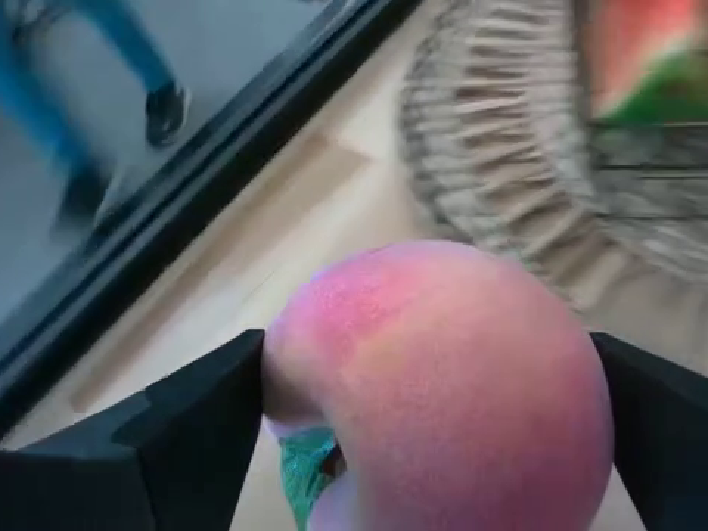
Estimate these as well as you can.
Which is closer: point column 313, row 292, point column 491, row 388?
point column 491, row 388

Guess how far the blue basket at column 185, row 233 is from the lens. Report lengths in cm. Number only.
not found

Can the camera see the peach right now? Yes or no?
yes

